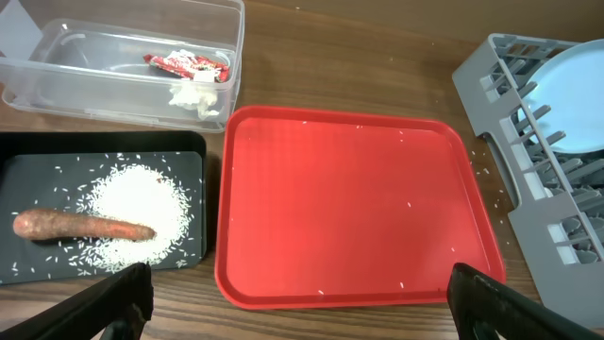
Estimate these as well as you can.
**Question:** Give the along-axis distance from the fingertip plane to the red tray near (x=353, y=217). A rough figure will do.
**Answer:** Approx. 303 mm.

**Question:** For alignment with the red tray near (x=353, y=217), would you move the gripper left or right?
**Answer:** Right.

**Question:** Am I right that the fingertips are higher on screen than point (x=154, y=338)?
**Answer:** Yes.

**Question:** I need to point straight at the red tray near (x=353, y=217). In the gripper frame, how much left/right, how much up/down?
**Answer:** 75 mm right, 187 mm down.

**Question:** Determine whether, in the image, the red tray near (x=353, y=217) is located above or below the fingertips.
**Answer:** Above.

